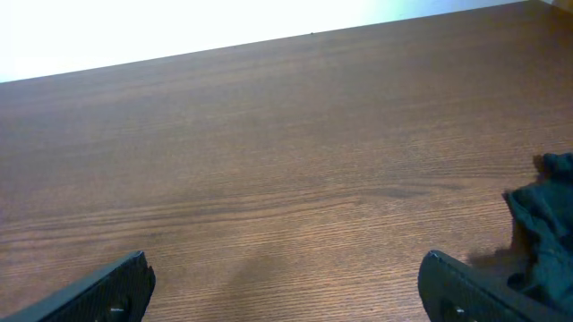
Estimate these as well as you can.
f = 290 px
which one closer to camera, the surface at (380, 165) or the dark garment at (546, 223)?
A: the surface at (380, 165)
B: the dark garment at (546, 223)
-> B
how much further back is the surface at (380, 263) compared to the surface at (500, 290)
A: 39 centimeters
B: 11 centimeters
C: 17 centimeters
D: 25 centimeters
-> C
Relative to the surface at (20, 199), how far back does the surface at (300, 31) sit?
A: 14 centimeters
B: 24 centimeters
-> B
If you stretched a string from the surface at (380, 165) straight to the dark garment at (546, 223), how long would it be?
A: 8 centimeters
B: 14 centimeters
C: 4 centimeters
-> B
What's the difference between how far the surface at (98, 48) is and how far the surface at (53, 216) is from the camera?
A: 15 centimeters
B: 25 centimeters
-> B
